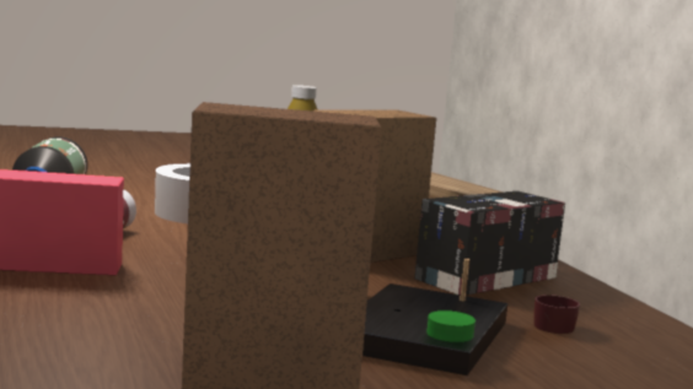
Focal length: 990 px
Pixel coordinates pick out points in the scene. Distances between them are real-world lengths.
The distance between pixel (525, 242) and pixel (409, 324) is 23.7 cm.
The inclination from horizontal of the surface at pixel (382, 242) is 90 deg.
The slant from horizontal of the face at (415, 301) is 0 deg.
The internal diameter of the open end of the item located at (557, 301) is 3.5 cm.
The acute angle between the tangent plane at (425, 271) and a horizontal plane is 90 deg.
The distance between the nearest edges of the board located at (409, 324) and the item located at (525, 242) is 5.8 cm.
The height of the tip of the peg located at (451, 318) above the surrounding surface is 1.2 cm.
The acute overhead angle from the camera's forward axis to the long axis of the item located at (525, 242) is 49 deg.
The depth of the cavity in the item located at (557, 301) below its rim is 1.8 cm.
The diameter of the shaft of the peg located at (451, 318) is 3.4 cm.
